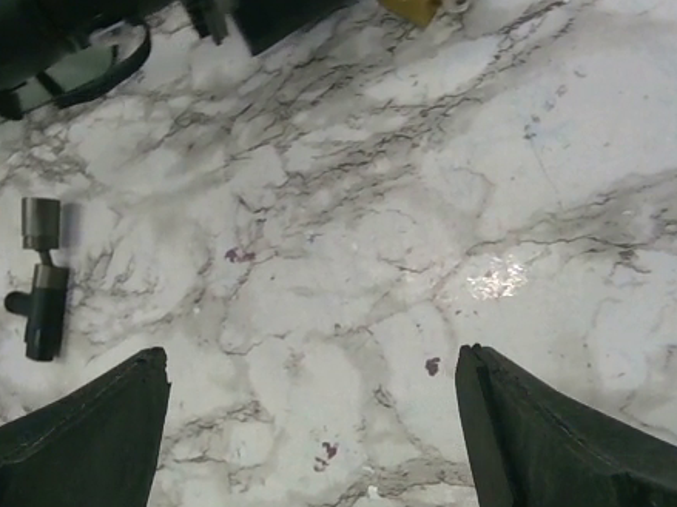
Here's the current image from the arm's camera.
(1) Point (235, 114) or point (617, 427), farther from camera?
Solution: point (235, 114)
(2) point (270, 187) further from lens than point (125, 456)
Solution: yes
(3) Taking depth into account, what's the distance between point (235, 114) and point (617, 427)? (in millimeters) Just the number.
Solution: 345
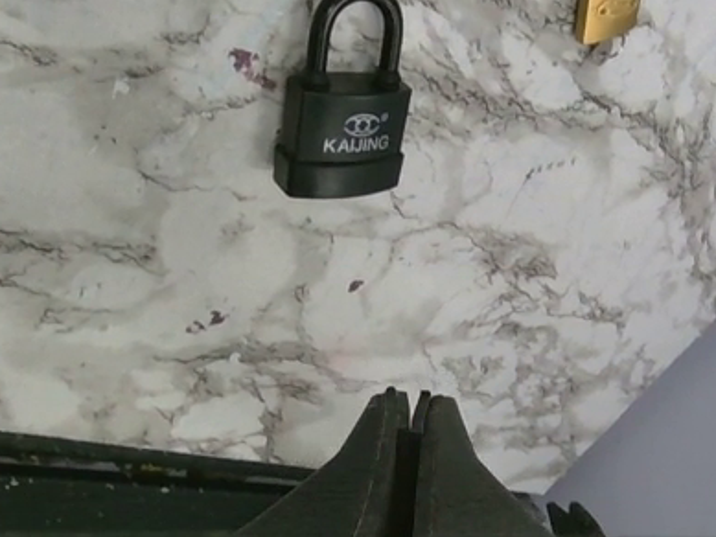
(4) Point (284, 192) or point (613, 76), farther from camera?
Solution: point (613, 76)
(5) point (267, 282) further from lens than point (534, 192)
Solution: no
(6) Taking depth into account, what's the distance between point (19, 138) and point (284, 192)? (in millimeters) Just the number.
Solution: 100
